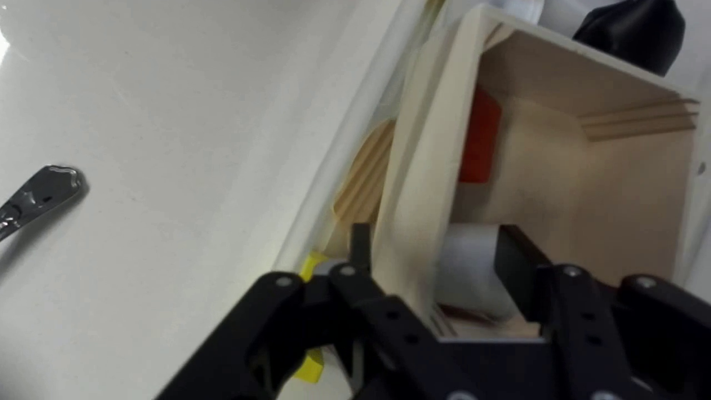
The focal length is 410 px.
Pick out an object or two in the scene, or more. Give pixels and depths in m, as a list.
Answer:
- wooden box (555, 167): 0.254 m

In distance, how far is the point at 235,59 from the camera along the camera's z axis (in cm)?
22.8

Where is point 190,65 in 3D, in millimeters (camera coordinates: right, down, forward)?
(-92, -75, 223)

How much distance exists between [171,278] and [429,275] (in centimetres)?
15.3

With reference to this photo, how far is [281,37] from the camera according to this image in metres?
0.23

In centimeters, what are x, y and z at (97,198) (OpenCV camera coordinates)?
(-14.0, -0.2, 21.9)

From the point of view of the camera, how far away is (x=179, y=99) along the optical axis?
22.3 cm

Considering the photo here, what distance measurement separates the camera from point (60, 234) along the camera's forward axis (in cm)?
21.7

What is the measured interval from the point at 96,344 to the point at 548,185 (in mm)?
279

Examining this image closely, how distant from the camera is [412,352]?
8.2 centimetres

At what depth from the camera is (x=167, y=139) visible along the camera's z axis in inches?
8.81

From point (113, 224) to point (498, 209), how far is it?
0.723ft

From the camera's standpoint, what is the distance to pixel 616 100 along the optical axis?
8.69 inches

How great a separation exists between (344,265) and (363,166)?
4.97 inches

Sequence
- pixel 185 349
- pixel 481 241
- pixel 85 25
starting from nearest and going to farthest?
pixel 481 241 → pixel 85 25 → pixel 185 349

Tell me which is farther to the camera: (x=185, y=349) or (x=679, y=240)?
(x=185, y=349)

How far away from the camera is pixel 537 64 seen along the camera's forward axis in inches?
7.89

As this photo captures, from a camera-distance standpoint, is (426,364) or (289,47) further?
(289,47)
